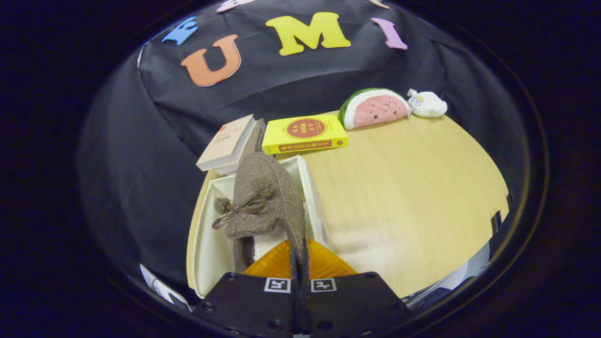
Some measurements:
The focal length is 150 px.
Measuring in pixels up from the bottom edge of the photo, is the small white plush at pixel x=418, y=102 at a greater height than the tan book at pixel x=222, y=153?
yes
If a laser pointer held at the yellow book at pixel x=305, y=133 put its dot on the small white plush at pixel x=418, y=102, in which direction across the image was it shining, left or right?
right
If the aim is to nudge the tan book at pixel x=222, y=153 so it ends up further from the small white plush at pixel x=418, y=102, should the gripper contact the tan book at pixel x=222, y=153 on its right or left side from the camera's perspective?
right
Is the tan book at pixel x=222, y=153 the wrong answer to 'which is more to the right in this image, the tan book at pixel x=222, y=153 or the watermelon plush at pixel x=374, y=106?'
yes
